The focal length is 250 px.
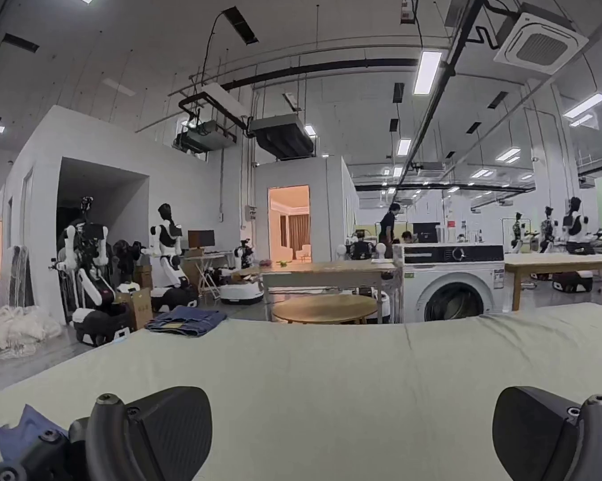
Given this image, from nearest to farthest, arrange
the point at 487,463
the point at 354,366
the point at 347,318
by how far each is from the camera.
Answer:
the point at 487,463, the point at 354,366, the point at 347,318

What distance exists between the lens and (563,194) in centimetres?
380.6

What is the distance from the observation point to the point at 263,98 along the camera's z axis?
6.32m

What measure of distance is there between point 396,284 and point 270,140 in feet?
16.40

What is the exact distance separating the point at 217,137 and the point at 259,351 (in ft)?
19.31

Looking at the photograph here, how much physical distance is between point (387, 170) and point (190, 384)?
28.633 feet

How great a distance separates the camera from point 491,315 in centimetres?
75.2

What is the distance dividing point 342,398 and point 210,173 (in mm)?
6670

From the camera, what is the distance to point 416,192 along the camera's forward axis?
290.26 inches

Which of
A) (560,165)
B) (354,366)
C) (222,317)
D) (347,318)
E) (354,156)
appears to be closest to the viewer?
(354,366)

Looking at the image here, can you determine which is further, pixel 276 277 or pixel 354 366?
pixel 276 277

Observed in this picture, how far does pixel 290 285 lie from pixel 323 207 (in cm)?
500.0

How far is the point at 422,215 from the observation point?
284.67 inches

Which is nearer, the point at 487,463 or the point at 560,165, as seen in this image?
the point at 487,463

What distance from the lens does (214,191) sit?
6.32 m

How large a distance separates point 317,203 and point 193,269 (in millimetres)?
3395

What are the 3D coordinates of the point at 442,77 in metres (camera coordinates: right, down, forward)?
(2.221, -2.878, 3.324)

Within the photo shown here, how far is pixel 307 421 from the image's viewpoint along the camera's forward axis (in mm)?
362

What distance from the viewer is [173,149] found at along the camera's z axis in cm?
512.0

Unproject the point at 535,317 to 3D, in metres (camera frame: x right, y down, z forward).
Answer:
(0.831, 0.263, 0.610)

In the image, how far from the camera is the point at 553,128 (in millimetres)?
3898

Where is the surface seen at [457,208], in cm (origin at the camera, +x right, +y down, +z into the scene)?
(477.0, -108.6, 680.6)
